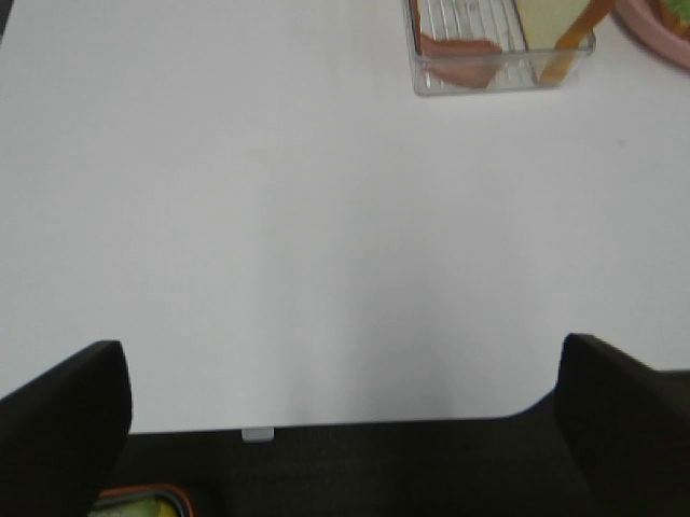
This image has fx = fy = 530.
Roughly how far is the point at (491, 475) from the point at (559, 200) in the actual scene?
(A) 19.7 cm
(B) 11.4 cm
(A) 19.7 cm
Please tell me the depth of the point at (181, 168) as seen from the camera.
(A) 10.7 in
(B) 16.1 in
(B) 16.1 in
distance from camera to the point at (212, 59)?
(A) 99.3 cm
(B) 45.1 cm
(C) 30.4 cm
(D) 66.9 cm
(B) 45.1 cm
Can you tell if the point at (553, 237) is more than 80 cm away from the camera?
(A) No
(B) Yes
(A) No
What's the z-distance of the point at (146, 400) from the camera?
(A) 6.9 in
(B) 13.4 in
(B) 13.4 in
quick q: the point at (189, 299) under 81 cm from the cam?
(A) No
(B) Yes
(B) Yes
